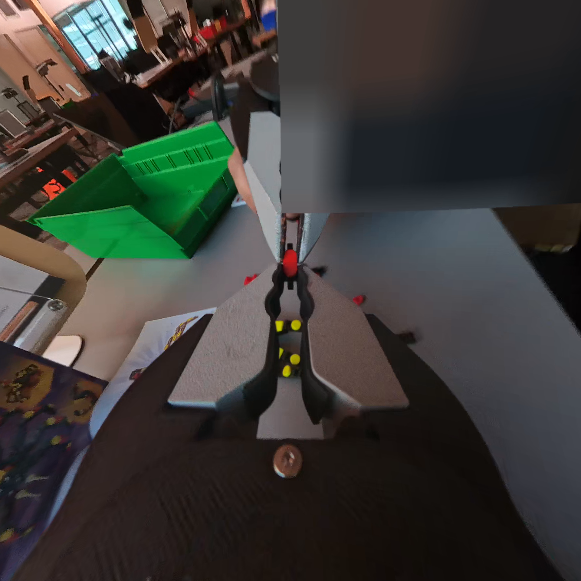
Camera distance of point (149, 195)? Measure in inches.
21.7
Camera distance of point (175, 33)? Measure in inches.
118.1
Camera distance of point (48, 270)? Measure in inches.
11.1
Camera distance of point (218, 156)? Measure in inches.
16.6
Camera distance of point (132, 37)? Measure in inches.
192.8
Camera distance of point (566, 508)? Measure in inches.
4.6
